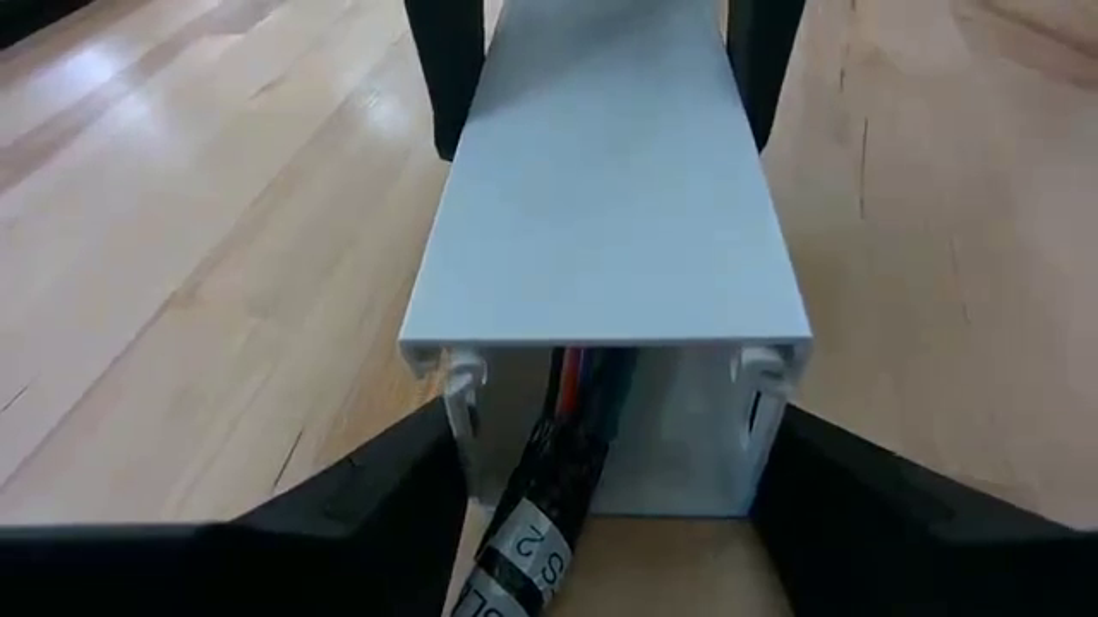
Q: Tell me the actual length of the white label at 527,540. Use inches. Just the number.
A: 0.5
Q: what is distance of the white label at 527,540 to the camera
Use inches. Just the number.
A: 3.6
